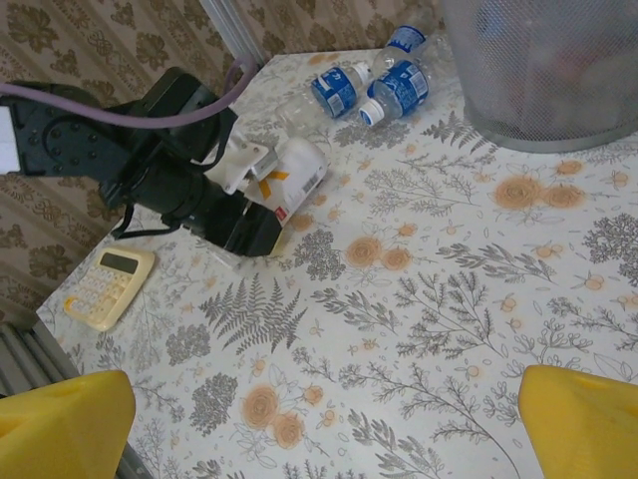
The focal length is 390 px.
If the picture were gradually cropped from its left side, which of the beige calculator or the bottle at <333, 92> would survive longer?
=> the bottle
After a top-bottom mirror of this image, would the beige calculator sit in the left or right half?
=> left
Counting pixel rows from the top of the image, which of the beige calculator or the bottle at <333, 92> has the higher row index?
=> the beige calculator
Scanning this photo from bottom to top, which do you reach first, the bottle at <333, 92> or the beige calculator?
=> the beige calculator
